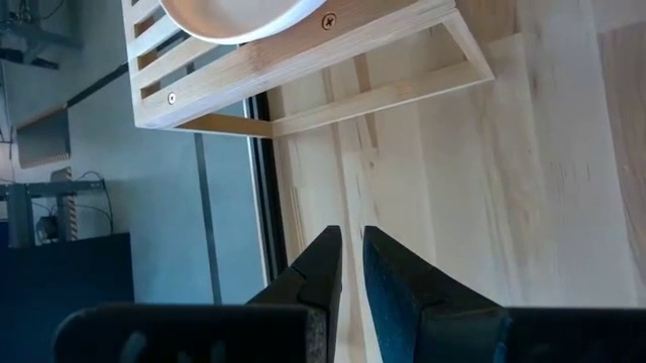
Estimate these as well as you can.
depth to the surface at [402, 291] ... 6.8 cm
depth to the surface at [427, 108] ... 30.1 cm
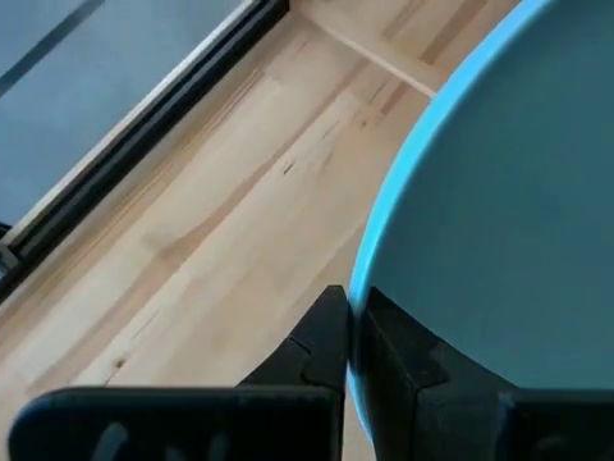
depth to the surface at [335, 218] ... 32.5 cm
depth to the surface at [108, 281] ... 33.4 cm
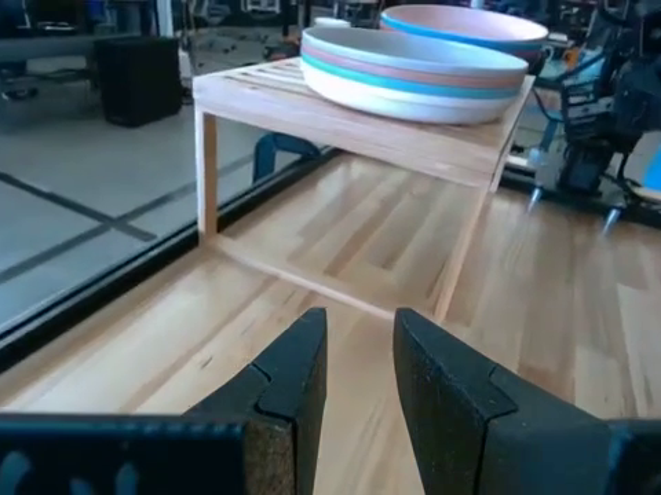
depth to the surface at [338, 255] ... 47.5 cm
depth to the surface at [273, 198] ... 57.4 cm
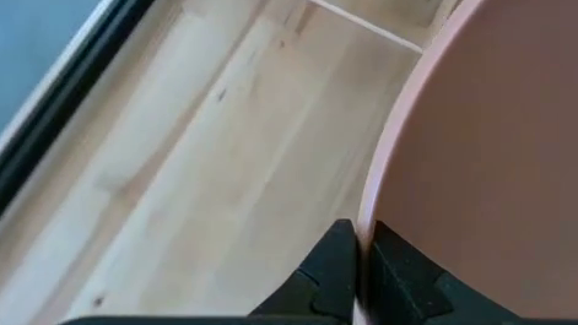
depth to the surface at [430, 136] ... 10.4 cm
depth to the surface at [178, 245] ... 33.8 cm
